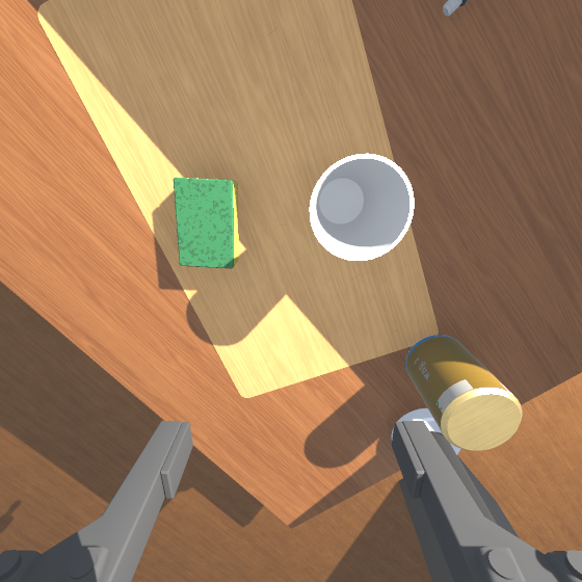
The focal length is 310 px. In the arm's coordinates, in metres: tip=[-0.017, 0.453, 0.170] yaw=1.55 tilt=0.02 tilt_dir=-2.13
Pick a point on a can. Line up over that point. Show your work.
Can: at (463, 394)
Spot straight below the gripper: (296, 253)
Gap right in the image: about 0.152 m
Gap up in the image: about -0.107 m
Image right, in the arm's axes = (cos(yaw), sin(yaw)) = (cos(1.55), sin(1.55)) = (0.021, 1.000)
Image up, in the arm's axes = (-sin(yaw), cos(yaw)) = (-1.000, 0.021)
Move = gap right * image right + gap up * image up = 0.152 * (0.021, 1.000) + (-0.107) * (-1.000, 0.021) = (0.110, 0.150) m
Target = tip + move = (-0.017, 0.453) + (0.110, 0.150) = (0.093, 0.603) m
Length of the move = sqrt(0.110^2 + 0.150^2) = 0.186 m
Lined up already (within 0.02 m)? 0.186 >= 0.02, so no
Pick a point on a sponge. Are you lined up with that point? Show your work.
Sponge: at (207, 221)
Spot straight below the gripper: (296, 253)
Gap right in the image: about -0.088 m
Gap up in the image: about 0.039 m
Image right, in the arm's axes = (cos(yaw), sin(yaw)) = (cos(1.55), sin(1.55)) = (0.021, 1.000)
Image up, in the arm's axes = (-sin(yaw), cos(yaw)) = (-1.000, 0.021)
Move = gap right * image right + gap up * image up = -0.088 * (0.021, 1.000) + 0.039 * (-1.000, 0.021) = (-0.041, -0.087) m
Target = tip + move = (-0.017, 0.453) + (-0.041, -0.087) = (-0.058, 0.366) m
Length of the move = sqrt((-0.041)^2 + (-0.087)^2) = 0.096 m
Lined up (within 0.02 m)? 0.096 >= 0.02, so no
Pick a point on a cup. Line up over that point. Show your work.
Cup: at (362, 207)
Spot straight below the gripper: (296, 253)
Gap right in the image: about 0.070 m
Gap up in the image: about 0.050 m
Image right, in the arm's axes = (cos(yaw), sin(yaw)) = (cos(1.55), sin(1.55)) = (0.021, 1.000)
Image up, in the arm's axes = (-sin(yaw), cos(yaw)) = (-1.000, 0.021)
Move = gap right * image right + gap up * image up = 0.070 * (0.021, 1.000) + 0.050 * (-1.000, 0.021) = (-0.049, 0.071) m
Target = tip + move = (-0.017, 0.453) + (-0.049, 0.071) = (-0.066, 0.524) m
Length of the move = sqrt((-0.049)^2 + 0.071^2) = 0.086 m
Lined up already (within 0.02 m)? 0.086 >= 0.02, so no
